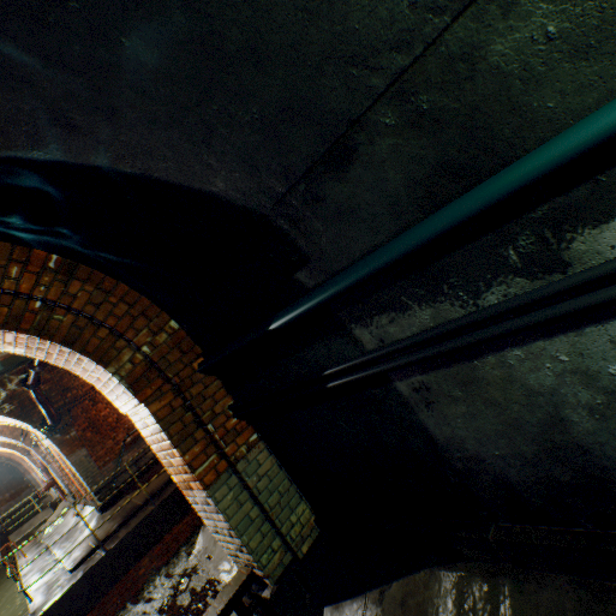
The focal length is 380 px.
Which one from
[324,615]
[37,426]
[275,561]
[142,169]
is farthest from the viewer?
[37,426]

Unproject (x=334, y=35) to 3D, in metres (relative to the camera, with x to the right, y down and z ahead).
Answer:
(0.11, -1.12, 1.48)

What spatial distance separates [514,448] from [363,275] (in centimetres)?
133

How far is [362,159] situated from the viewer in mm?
1810

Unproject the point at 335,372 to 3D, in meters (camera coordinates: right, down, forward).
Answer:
(0.20, 0.43, 2.68)

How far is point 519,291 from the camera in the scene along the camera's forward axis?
1.72 metres

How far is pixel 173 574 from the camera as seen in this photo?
10.2 meters

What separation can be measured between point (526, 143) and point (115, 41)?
1851 mm

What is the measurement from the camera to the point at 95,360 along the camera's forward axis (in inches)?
141

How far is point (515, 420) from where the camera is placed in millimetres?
2098

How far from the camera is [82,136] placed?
88.6 inches

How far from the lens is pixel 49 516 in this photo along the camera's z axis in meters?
19.3

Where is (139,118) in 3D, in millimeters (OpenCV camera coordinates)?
(-909, -1044, 2085)

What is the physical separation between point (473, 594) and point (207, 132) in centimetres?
333

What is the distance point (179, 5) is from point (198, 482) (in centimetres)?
365

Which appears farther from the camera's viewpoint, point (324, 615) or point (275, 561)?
point (275, 561)

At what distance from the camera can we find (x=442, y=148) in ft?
5.17

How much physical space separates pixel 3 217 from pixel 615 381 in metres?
4.02

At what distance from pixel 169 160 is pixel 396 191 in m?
1.39

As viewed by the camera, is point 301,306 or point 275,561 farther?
point 275,561

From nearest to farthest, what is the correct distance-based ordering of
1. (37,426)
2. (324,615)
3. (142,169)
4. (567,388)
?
(567,388) < (142,169) < (324,615) < (37,426)

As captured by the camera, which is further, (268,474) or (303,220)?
(268,474)

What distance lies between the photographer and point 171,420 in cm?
378
